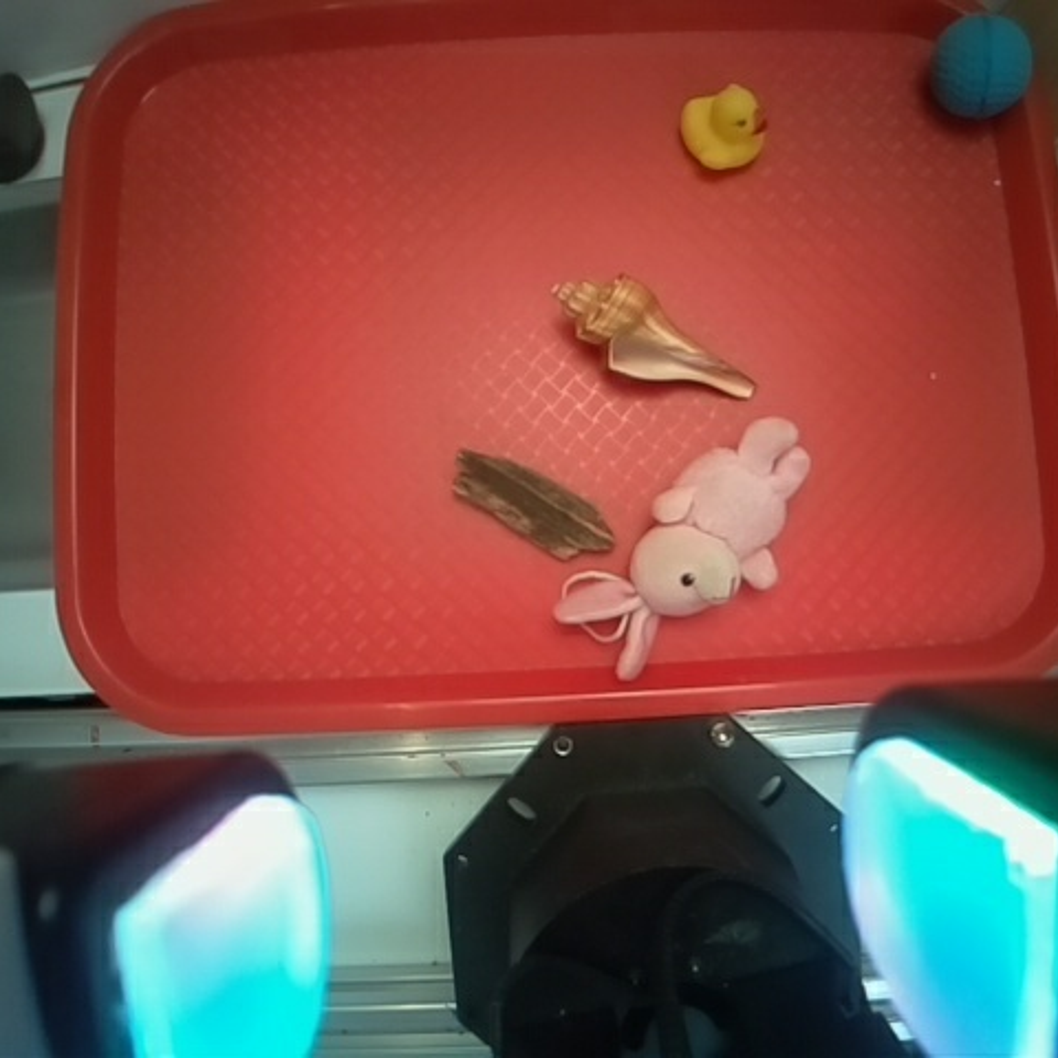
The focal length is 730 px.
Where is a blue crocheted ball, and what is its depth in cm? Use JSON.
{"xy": [984, 65], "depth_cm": 26.9}
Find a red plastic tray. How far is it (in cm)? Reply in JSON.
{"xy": [320, 329], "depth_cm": 29.0}
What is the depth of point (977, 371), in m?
0.294
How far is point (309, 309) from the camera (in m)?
0.290
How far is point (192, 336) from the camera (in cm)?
28.9
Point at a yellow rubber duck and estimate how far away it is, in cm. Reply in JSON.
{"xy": [724, 126], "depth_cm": 27.6}
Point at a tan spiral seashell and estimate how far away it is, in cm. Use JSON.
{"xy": [649, 342], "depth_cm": 27.0}
